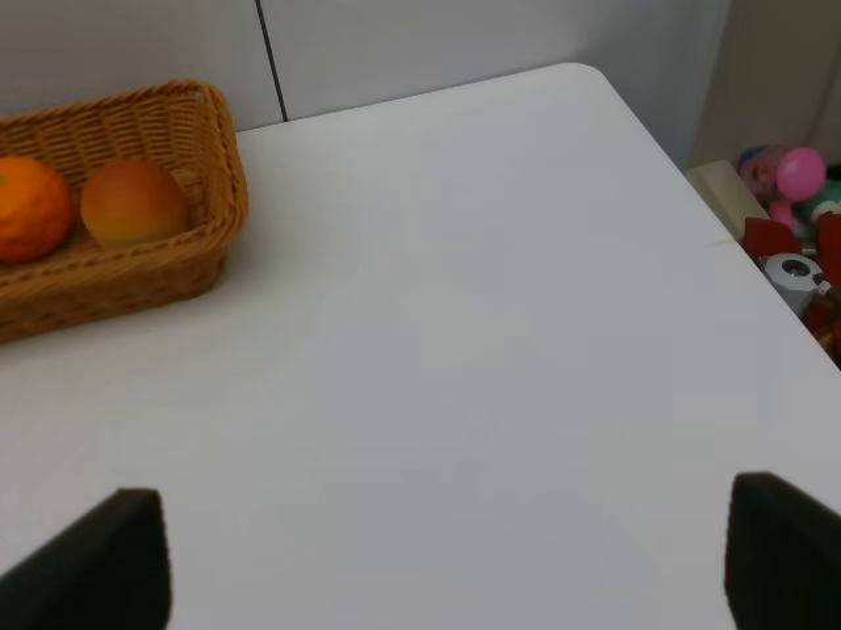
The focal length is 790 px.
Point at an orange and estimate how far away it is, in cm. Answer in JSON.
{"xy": [36, 202], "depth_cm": 54.2}
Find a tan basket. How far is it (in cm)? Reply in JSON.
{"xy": [176, 125], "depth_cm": 62.4}
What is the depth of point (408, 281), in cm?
54.7
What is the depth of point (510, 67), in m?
0.721
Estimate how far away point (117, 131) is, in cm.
61.6
